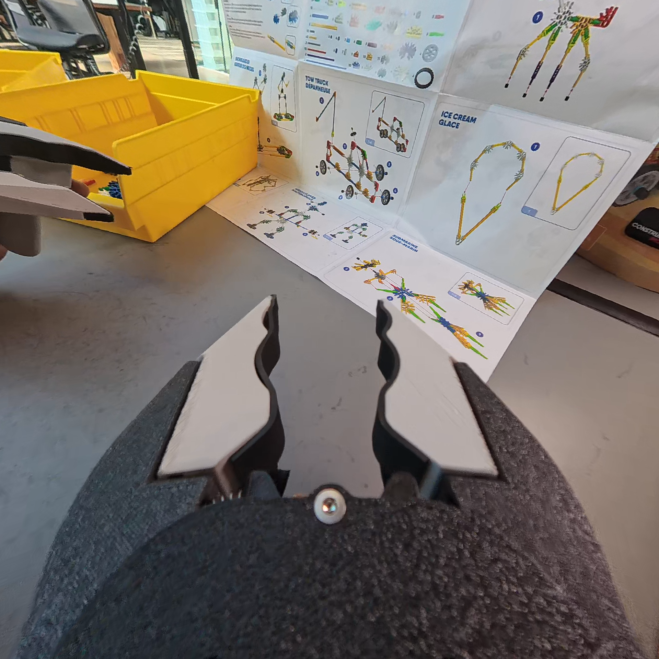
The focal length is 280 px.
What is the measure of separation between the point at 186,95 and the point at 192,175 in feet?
0.733

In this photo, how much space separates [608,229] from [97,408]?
53.4 cm

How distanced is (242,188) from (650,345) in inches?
20.54

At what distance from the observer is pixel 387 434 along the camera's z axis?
71mm

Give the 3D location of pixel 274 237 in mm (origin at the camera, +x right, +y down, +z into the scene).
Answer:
(-69, -114, 343)

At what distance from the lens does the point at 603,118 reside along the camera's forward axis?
0.228m

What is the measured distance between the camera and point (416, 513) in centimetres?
5.1

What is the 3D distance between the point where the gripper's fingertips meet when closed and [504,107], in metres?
0.272

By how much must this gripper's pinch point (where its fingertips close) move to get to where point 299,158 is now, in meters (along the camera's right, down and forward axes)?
(-0.047, -0.247, 0.271)

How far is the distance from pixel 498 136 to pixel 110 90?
527 millimetres

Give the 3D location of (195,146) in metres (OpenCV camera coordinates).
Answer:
(-0.157, -0.215, 0.324)

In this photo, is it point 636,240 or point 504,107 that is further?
point 636,240

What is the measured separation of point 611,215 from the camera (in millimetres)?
318

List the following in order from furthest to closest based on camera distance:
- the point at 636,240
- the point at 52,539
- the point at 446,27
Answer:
the point at 636,240 > the point at 446,27 > the point at 52,539

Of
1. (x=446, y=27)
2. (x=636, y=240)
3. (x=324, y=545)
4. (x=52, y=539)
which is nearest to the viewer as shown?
(x=324, y=545)

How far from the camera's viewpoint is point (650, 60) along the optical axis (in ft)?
0.674

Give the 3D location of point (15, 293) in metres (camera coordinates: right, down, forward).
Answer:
(-0.285, -0.033, 0.251)

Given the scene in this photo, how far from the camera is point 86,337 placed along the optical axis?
0.227 meters

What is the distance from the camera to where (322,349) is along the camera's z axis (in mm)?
236

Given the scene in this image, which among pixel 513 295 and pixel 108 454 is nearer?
pixel 108 454

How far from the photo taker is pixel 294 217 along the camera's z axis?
1.235 ft

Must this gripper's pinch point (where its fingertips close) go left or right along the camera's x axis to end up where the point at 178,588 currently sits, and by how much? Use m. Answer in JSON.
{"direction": "left", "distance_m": 0.023}

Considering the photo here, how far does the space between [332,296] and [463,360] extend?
135 mm

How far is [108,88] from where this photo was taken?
0.400m

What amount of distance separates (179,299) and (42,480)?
156mm

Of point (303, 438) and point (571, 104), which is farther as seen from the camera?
point (571, 104)

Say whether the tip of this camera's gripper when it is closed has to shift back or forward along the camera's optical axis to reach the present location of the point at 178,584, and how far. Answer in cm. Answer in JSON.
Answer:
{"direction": "back", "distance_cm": 11.0}
